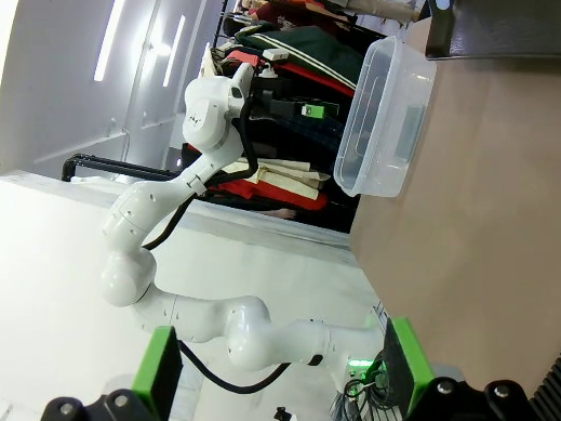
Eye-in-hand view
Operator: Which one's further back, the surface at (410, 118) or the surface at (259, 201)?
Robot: surface at (259, 201)
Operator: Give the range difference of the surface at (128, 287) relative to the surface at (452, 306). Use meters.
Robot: 0.32
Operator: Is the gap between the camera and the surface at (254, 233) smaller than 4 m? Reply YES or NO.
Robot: YES
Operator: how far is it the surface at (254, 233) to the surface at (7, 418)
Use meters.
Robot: 2.46
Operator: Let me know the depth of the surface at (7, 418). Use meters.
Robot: 2.18
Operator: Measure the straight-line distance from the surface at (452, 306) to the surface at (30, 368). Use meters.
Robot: 2.79
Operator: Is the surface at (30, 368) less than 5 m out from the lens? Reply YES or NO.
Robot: YES
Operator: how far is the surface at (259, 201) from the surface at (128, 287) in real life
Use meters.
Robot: 1.53
